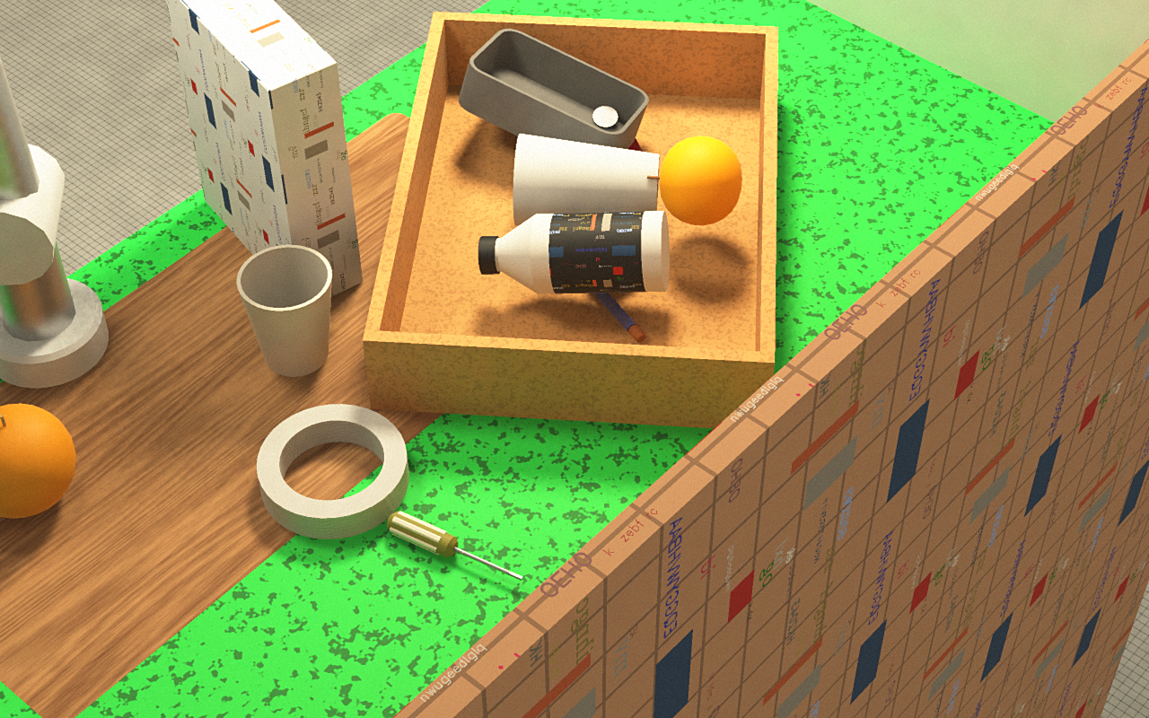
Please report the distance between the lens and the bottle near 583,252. Around 1.45 m.
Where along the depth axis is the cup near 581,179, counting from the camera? Around 1.53 m.
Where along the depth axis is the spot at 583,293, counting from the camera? Around 1.48 m.
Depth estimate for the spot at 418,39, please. Around 3.15 m.
